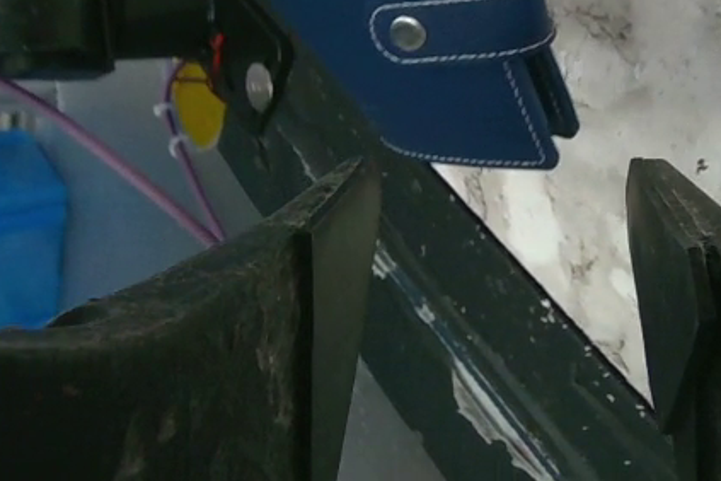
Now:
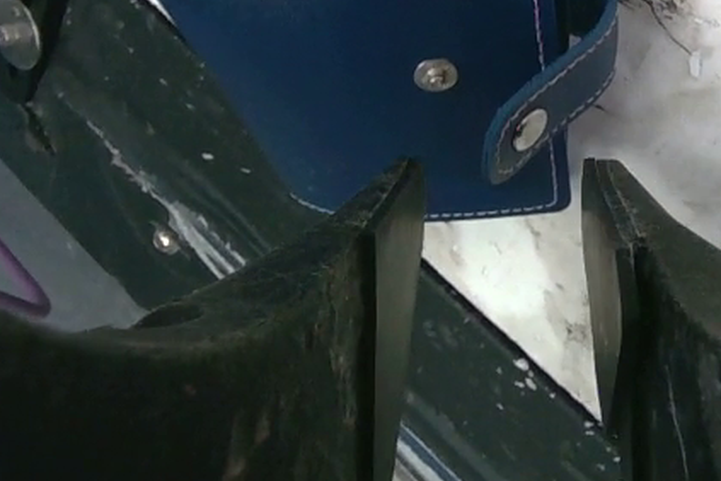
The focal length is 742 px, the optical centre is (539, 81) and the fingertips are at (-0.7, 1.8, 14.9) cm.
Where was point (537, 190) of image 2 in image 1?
[521, 145]
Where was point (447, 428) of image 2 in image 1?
[499, 364]
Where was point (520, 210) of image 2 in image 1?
[514, 164]
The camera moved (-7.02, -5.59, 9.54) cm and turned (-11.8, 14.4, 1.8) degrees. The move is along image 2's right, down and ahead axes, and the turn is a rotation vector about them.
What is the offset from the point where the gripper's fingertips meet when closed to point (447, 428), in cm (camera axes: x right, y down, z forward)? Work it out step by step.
Match in image 1: (499, 364)
Lens distortion: small
Corrected for the turn = (499, 364) rotated by (11.8, -14.4, -1.8) degrees = (319, 211)
Shift in y = 211 - 428 = -217 px
Pixels from centre = 211 - 81 = 130 px
Depth = (focal length × move down - pixels from centre × move ahead) / shift = (742 × (-5.59) - 130 × 9.54) / (-217) = (-4147.78 - 1240.2) / (-217) = -5387.98 / (-217) = 24.8 cm
Right of the camera = (x - centre x) × depth / focal length = (447 - 539) × 24.8 / 742 = -3.1 cm
Down from the camera = (y - centre y) × depth / focal length = (428 - 81) × 24.8 / 742 = 11.6 cm
Offset = (right, down, depth) - fingertips = (-3.1, 11.6, 24.8) - (-0.7, 1.8, 14.9) = (-2.4, 9.8, 9.9) cm
Between the fingers? no
